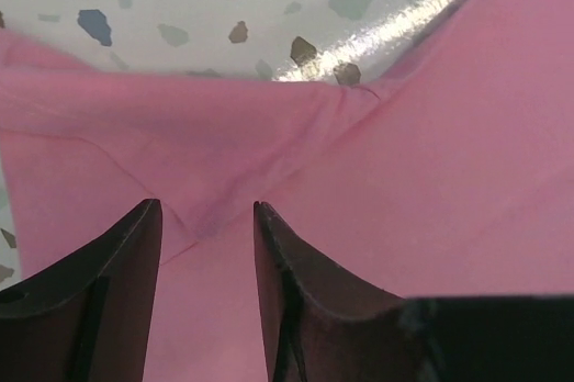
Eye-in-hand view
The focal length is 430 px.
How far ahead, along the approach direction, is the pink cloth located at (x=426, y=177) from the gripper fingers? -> Approx. 4.4 centimetres
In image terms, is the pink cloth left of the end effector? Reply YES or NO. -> NO
